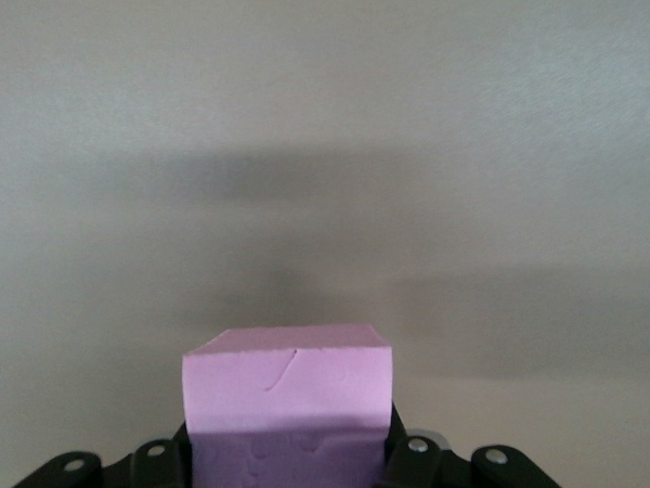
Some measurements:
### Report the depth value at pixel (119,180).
288 millimeters

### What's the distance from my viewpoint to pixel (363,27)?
233 millimeters

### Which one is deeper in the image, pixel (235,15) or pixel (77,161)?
pixel (77,161)

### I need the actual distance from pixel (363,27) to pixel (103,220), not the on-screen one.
218 millimeters

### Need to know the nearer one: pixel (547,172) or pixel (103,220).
pixel (547,172)

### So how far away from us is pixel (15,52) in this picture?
281 millimeters

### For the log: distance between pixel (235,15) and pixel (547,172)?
200 millimeters

